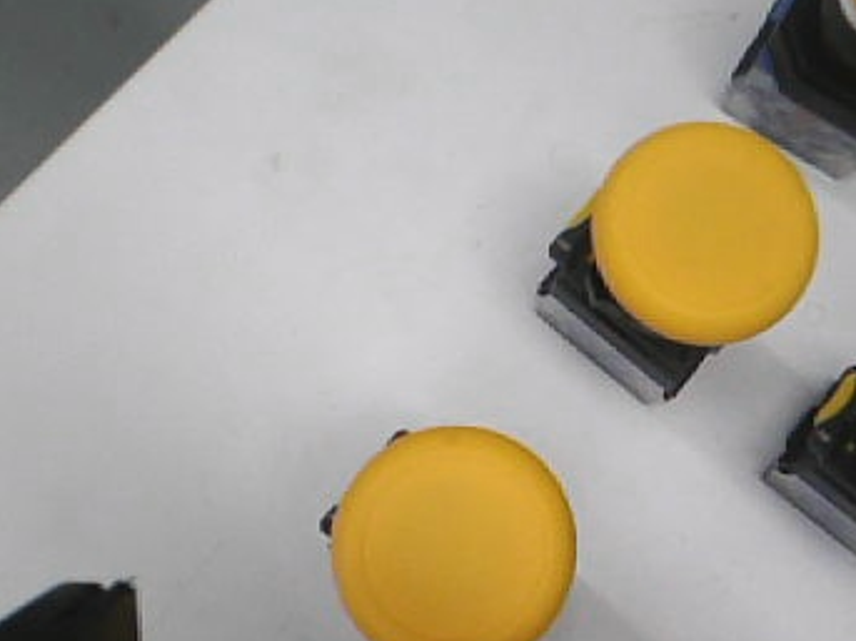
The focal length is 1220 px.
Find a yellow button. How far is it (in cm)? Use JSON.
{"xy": [452, 525], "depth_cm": 18.9}
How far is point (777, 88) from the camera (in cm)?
26.2
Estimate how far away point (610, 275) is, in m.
0.200
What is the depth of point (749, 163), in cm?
20.4
